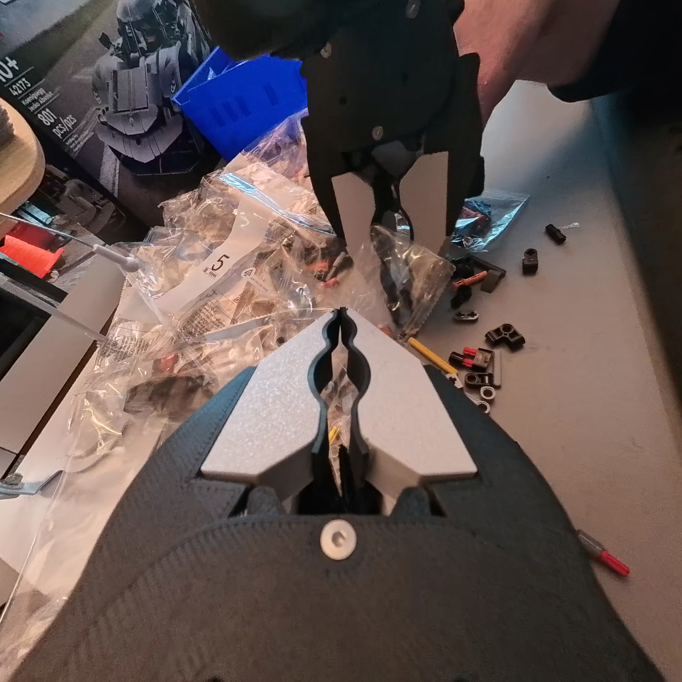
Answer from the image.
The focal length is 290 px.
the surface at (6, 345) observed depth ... 88 centimetres.
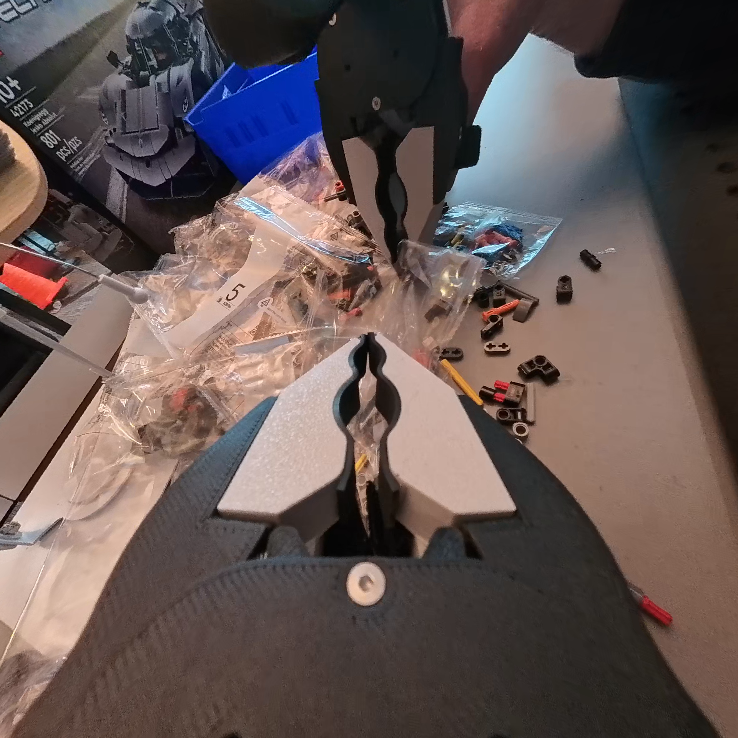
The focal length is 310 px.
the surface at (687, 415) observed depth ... 15 centimetres.
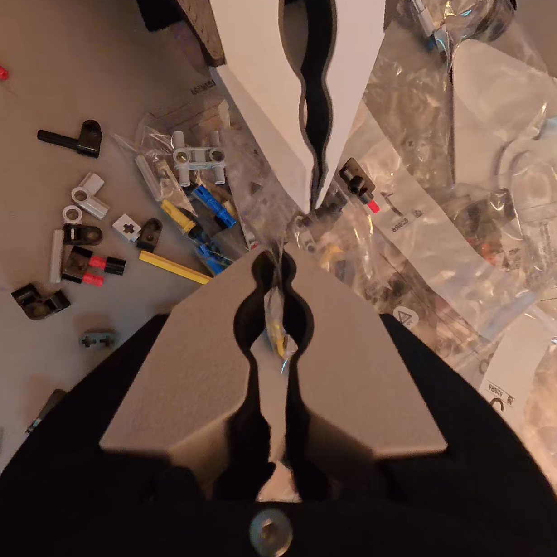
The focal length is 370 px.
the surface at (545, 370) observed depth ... 25 centimetres.
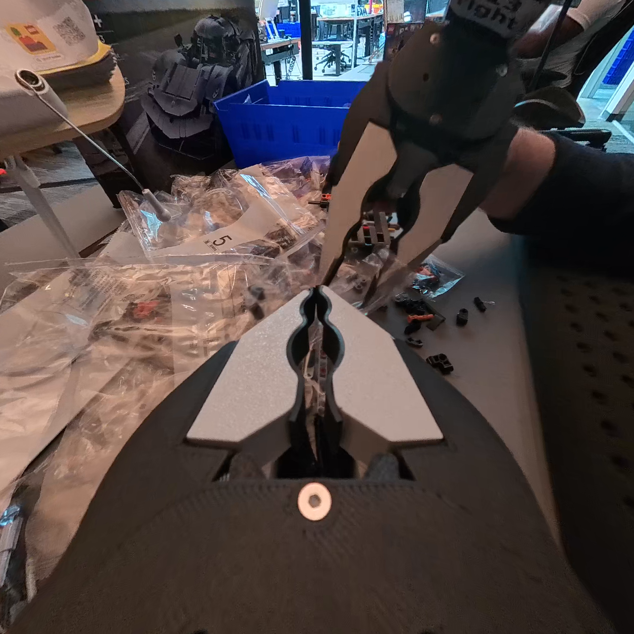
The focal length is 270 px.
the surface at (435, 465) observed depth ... 6 centimetres.
